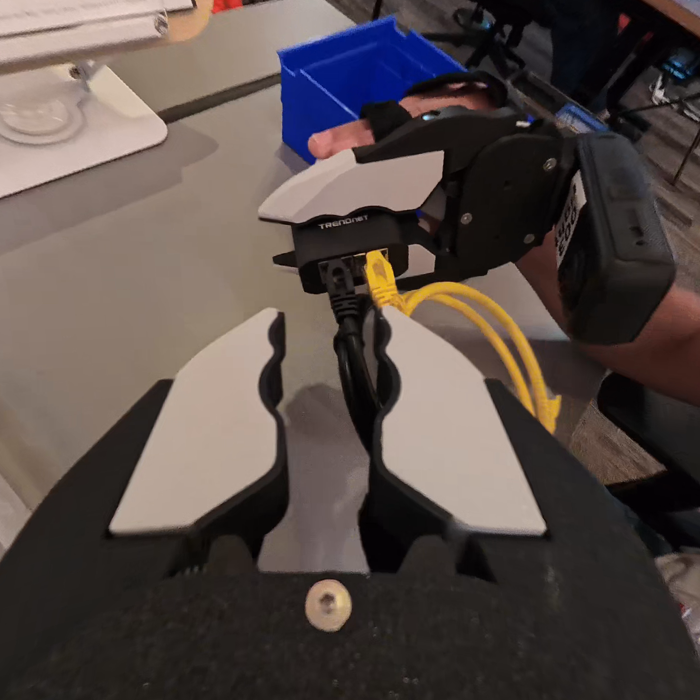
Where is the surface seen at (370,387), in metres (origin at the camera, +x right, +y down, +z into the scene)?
(0.008, 0.014, 0.150)

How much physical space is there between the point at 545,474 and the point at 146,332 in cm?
34.2

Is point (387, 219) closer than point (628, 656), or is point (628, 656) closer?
point (628, 656)

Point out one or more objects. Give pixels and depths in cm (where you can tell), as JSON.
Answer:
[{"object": "yellow cable", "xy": [494, 328]}, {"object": "grey table", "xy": [76, 279], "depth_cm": 33.6}, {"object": "black switch", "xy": [346, 239], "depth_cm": 17.8}, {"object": "yellow plug", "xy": [379, 274], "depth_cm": 16.9}, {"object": "blue bin", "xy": [351, 82], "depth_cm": 51.1}, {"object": "black cord", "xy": [354, 367]}]

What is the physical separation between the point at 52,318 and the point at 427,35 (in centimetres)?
238.3

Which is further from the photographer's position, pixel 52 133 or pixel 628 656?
pixel 52 133

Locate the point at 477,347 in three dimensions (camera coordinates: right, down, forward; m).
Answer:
(0.139, -0.004, 0.427)

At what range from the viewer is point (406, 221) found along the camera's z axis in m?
0.210

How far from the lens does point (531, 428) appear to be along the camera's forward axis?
0.082m

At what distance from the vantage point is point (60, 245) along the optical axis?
345 millimetres

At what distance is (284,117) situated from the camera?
1.485 ft

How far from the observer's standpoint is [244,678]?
4.3cm

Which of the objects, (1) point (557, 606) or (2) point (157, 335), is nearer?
(1) point (557, 606)

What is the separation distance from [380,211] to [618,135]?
0.118 meters

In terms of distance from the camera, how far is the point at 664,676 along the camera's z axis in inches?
1.93

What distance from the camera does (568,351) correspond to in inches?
18.14

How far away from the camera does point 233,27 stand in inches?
22.43

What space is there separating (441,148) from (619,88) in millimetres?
2820
